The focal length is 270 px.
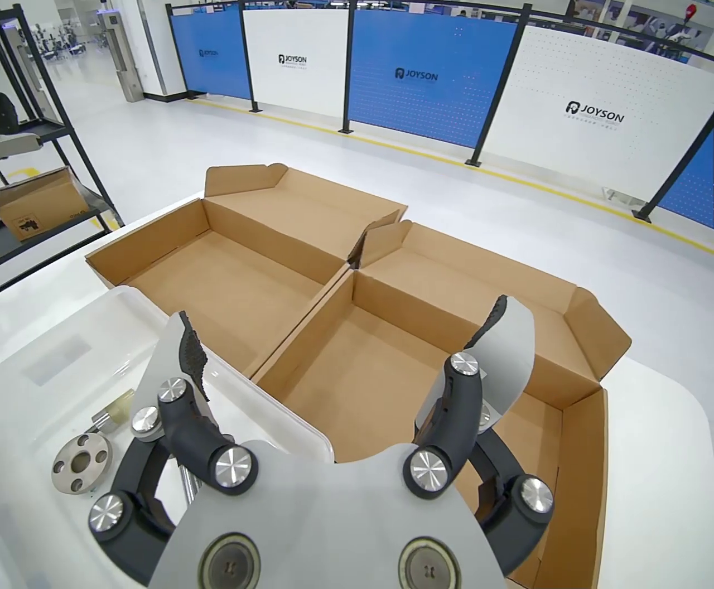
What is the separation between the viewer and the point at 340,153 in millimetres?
2479

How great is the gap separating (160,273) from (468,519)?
20.17 inches

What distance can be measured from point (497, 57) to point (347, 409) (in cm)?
287.9

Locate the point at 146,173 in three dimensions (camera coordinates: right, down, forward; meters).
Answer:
(-1.491, -0.850, 1.978)

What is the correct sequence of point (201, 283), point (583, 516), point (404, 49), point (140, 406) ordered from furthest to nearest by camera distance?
point (404, 49) → point (201, 283) → point (583, 516) → point (140, 406)

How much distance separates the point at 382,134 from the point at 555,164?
67.58 inches

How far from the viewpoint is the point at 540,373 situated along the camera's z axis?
1.015 feet

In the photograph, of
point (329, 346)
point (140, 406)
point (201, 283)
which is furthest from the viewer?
point (201, 283)

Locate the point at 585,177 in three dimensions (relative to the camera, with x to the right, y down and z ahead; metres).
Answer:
(2.107, -0.935, 2.149)

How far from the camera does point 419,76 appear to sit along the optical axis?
7.798ft

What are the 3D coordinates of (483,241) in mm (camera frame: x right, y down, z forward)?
(902, -279, 1686)

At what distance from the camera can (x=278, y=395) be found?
313mm

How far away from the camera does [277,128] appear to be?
284.5 cm

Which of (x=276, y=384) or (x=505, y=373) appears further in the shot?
(x=276, y=384)

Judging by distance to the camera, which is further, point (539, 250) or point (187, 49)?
point (187, 49)

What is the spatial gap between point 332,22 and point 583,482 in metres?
3.494

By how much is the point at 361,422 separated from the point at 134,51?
467.6 centimetres

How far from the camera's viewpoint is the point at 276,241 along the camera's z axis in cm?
45.4

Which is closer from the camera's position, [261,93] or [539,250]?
[539,250]

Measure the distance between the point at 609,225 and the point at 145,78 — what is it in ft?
17.122

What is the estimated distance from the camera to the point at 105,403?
0.975 ft

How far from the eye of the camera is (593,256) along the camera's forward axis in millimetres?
1658

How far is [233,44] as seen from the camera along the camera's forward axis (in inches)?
113.39
